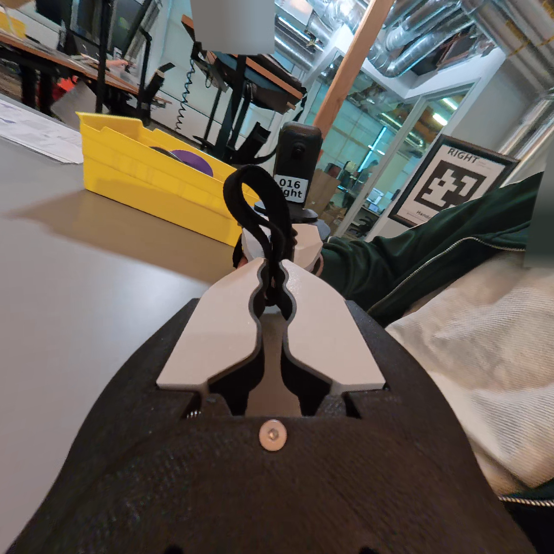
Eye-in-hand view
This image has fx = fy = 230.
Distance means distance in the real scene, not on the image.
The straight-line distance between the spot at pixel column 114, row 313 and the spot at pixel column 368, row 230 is 480.8 centimetres.
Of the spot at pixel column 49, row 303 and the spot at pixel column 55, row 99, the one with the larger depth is the spot at pixel column 55, row 99.
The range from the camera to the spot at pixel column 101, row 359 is 17.4 centimetres.
